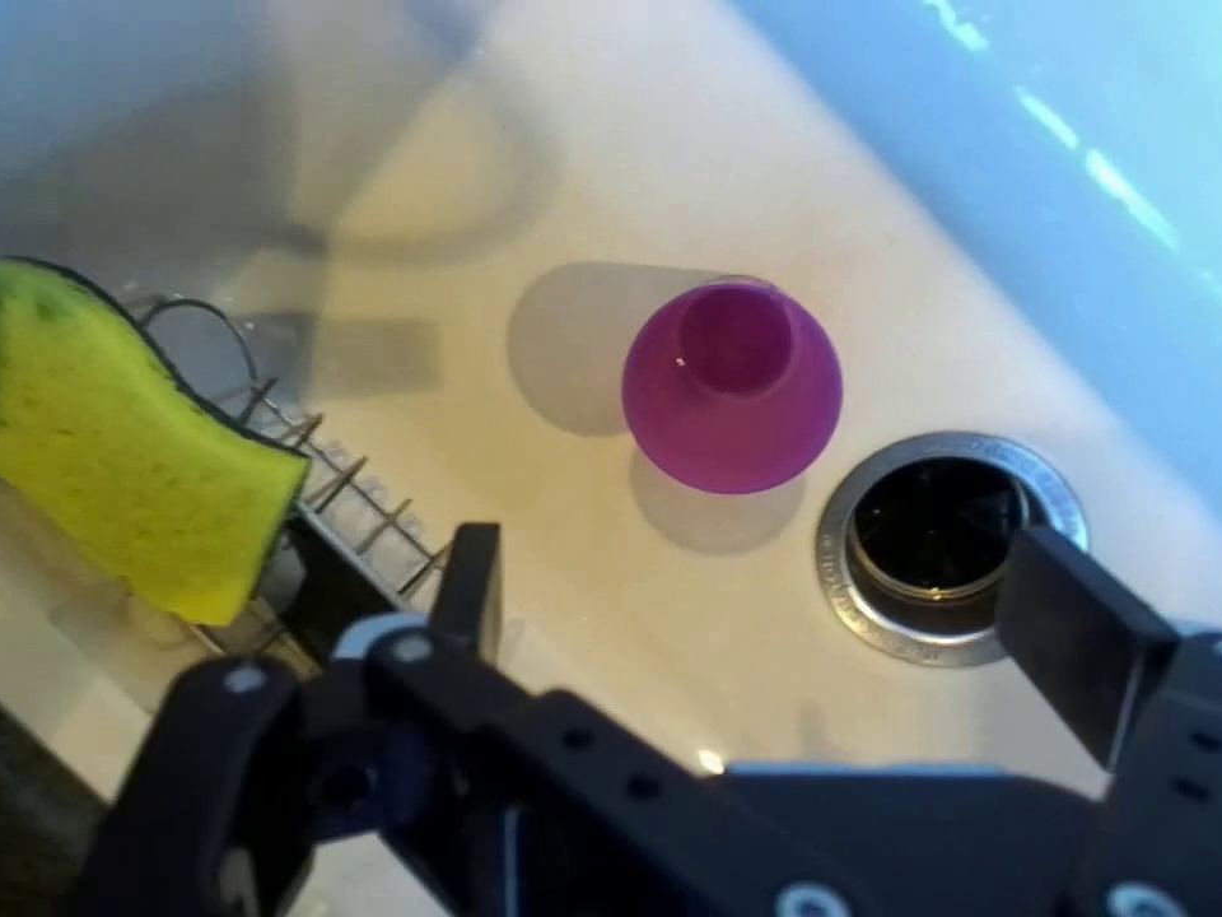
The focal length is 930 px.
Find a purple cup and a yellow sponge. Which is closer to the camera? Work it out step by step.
Purple cup: pixel (731, 387), depth ≈ 41.0 cm
Yellow sponge: pixel (121, 441), depth ≈ 28.9 cm
Compare the depths: 28.9 < 41.0
Closer to the camera: yellow sponge
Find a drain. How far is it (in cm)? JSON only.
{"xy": [940, 529], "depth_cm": 42.3}
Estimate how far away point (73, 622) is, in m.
0.305
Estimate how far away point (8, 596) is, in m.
0.299
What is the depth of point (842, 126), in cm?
36.9
